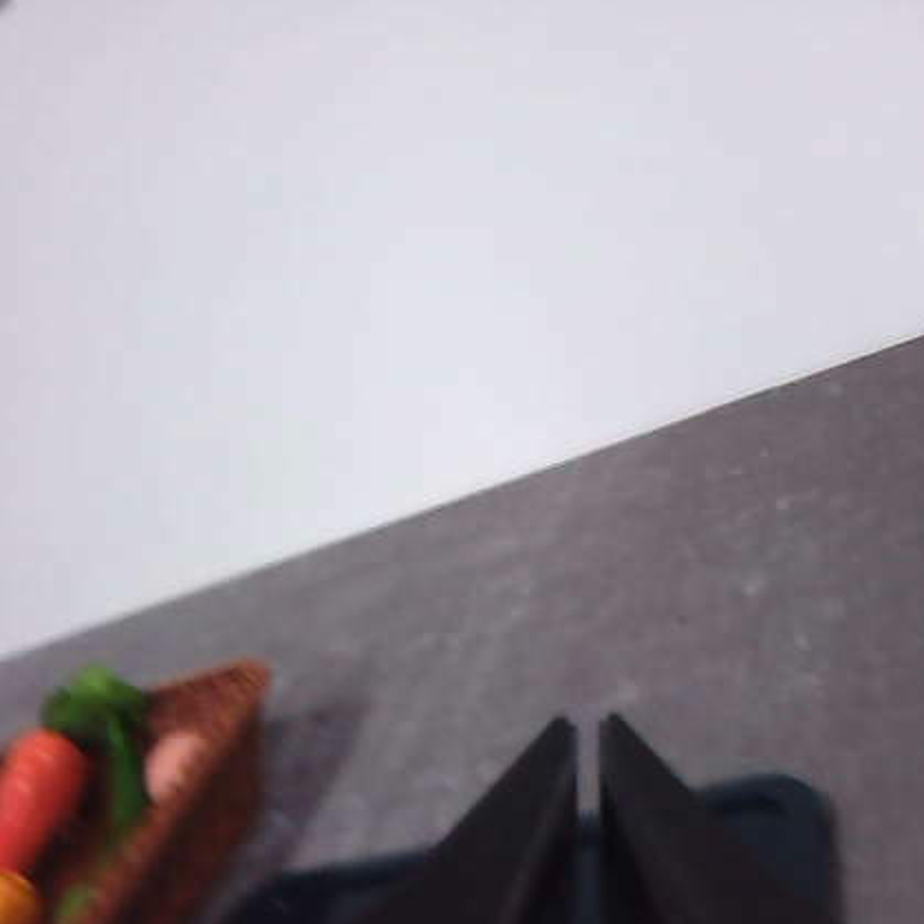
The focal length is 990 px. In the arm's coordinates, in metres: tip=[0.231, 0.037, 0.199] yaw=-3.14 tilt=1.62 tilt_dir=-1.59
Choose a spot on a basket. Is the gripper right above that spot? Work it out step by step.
Basket: pixel (146, 865)
Where the gripper would land: below the picture
Error right in the picture: about -0.251 m
Error up in the picture: about 0.238 m
Picture right, in the arm's axes = (cos(yaw), sin(yaw)) = (cos(-3.14), sin(-3.14)) = (-1.000, -0.002)
Picture up, in the arm's axes = (-sin(yaw), cos(yaw)) = (0.002, -1.000)
Move = error right * picture right + error up * picture up = -0.251 * (-1.000, -0.002) + 0.238 * (0.002, -1.000) = (0.251, -0.237) m
Goal = tip + move = (0.231, 0.037) + (0.251, -0.237) = (0.482, -0.200) m
Distance to move = sqrt(0.251^2 + (-0.237)^2) = 0.345 m
Lined up (within 0.02 m)? 0.345 >= 0.02, so no
